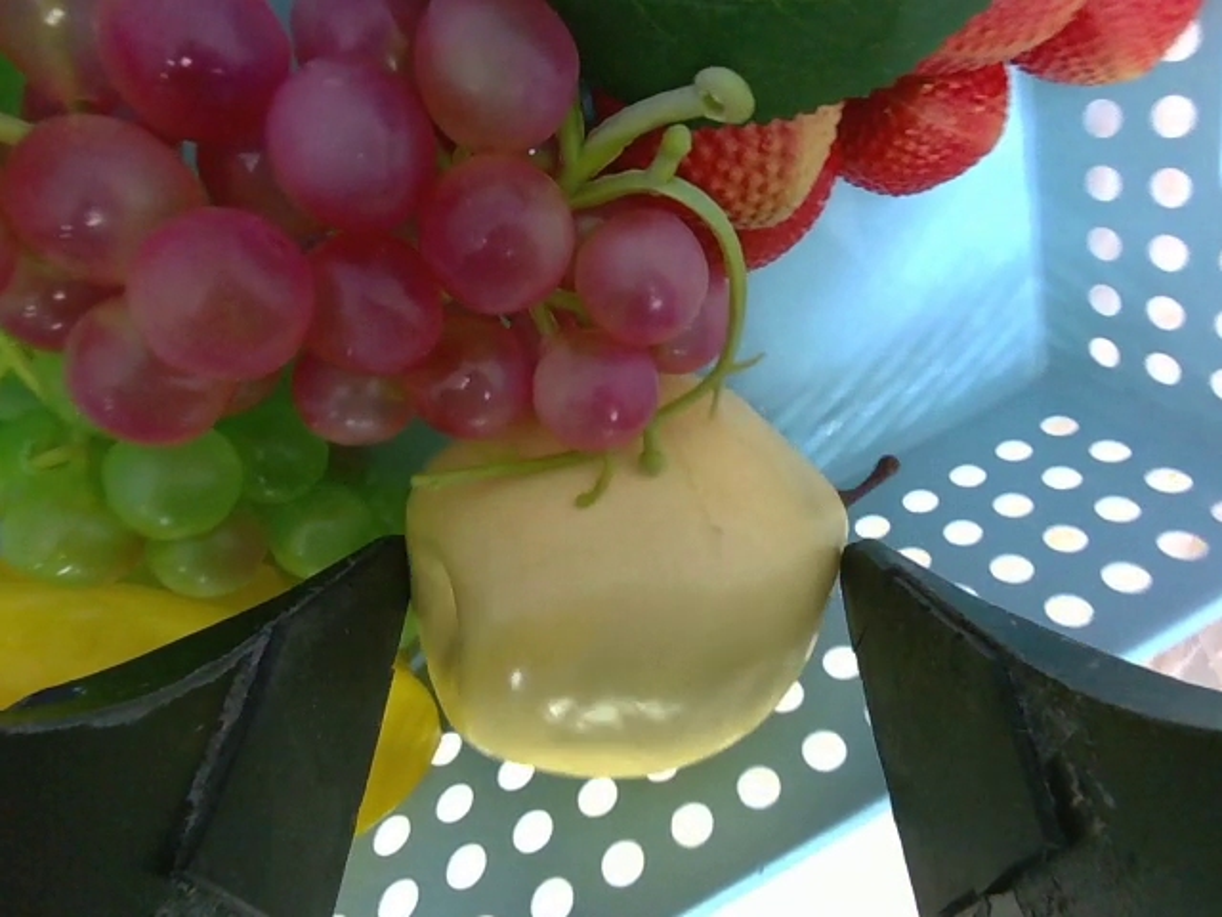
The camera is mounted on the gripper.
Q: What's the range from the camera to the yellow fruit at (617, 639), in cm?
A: 11.4 cm.
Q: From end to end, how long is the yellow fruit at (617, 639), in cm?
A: 7.5 cm.
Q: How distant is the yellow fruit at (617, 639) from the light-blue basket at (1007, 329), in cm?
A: 15.7 cm.
